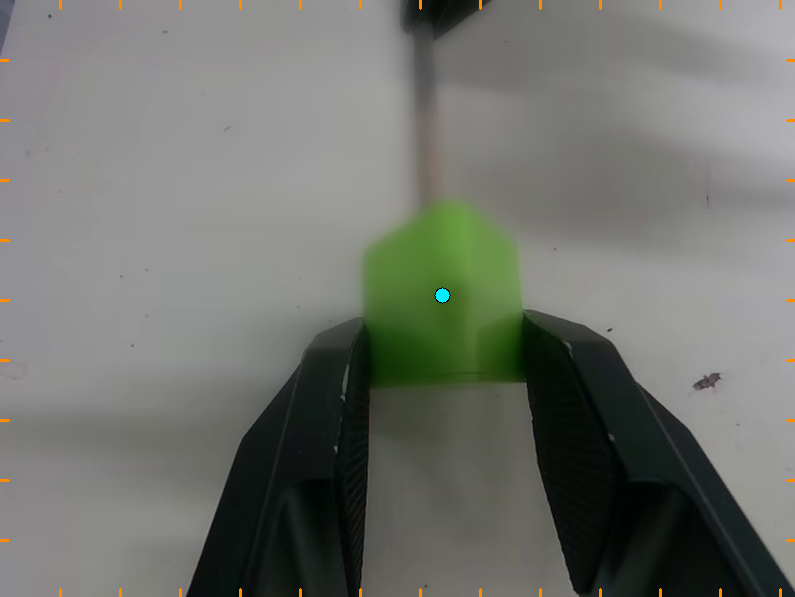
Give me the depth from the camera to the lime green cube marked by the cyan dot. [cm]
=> 8.2 cm
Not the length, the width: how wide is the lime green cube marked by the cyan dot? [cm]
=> 3.1 cm
